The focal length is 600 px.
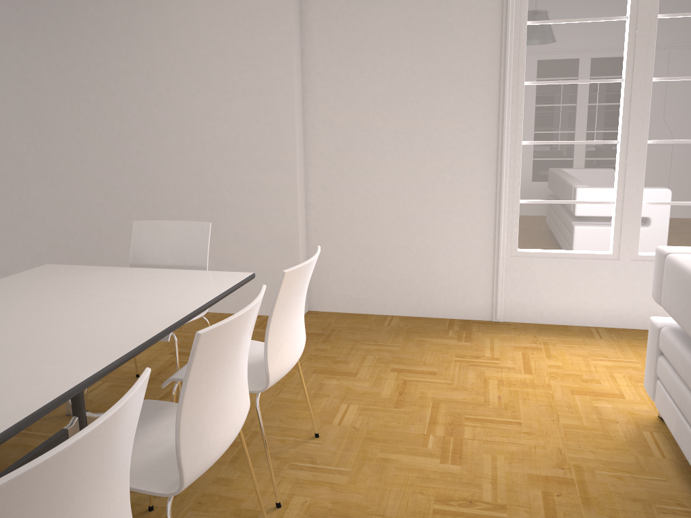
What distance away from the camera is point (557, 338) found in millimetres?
4059

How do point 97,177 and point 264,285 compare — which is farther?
point 97,177

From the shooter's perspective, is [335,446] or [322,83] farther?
[322,83]

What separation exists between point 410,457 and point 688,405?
114 cm

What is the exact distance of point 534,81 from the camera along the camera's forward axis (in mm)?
4090

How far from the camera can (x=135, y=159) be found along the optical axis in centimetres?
464

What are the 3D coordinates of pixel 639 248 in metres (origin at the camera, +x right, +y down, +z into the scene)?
(2.04, 0.01, 4.15)

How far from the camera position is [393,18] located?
417 centimetres

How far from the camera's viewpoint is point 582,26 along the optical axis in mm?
3962

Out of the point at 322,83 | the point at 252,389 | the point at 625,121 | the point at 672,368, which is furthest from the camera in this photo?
the point at 322,83

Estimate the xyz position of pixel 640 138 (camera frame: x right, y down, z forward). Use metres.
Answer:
(1.96, -0.72, 3.97)

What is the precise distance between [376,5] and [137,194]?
231 cm

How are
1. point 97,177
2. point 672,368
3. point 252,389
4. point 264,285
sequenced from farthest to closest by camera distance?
point 97,177, point 672,368, point 252,389, point 264,285

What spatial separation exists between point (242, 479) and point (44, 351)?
3.23 feet

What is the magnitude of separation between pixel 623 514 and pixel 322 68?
3354 millimetres

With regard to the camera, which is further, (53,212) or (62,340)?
(53,212)

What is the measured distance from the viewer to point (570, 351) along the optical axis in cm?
381

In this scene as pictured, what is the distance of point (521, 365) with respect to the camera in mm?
3603

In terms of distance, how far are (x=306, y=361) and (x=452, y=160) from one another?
1.76 m

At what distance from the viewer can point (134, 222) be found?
3.38 meters

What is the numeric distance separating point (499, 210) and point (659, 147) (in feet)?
3.66

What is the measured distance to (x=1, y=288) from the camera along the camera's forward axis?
109 inches

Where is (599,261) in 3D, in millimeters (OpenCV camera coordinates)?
(1774, 104, 4177)
